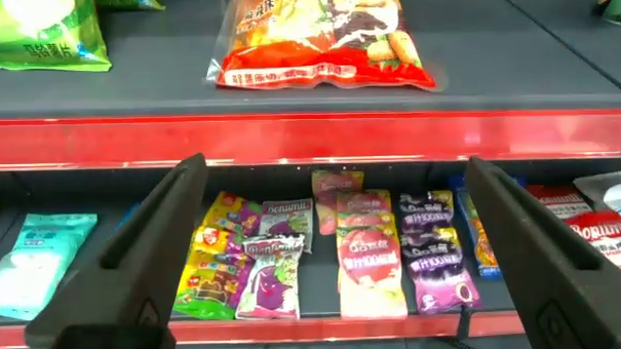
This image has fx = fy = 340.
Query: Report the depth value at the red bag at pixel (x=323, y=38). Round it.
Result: approx. 10 in
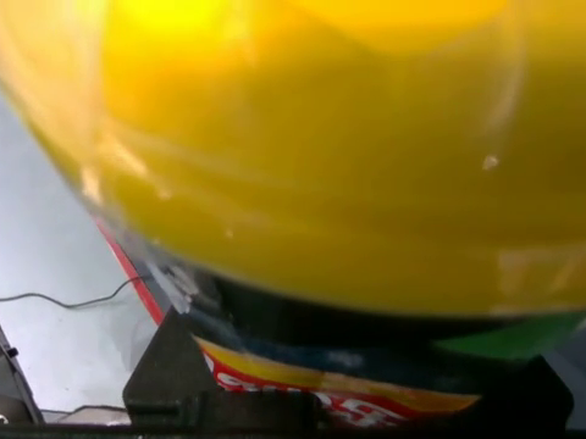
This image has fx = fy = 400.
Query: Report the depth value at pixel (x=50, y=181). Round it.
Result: approx. 56 in
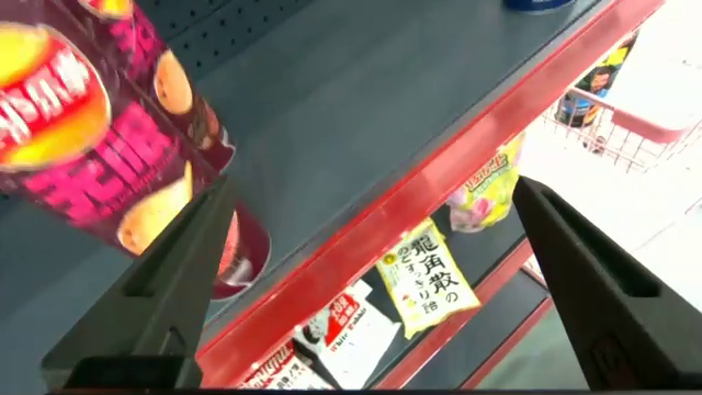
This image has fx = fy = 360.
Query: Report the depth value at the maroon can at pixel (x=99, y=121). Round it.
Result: approx. 6 in
